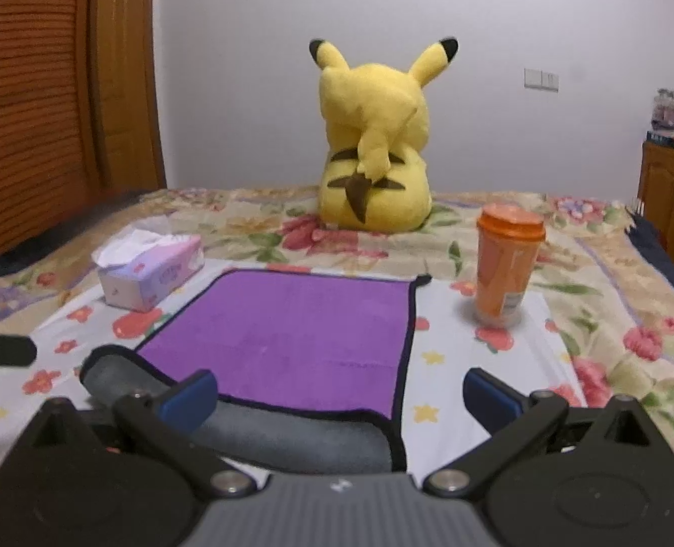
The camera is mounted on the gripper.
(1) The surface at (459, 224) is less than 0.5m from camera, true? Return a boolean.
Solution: False
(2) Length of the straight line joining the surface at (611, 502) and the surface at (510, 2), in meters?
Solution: About 1.844m.
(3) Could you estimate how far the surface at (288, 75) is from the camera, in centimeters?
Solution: About 157.9cm.
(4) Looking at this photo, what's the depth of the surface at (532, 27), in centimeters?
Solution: About 121.6cm.
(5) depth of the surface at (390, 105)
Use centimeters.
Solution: About 62.6cm.
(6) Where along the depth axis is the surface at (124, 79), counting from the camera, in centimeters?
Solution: About 146.7cm.
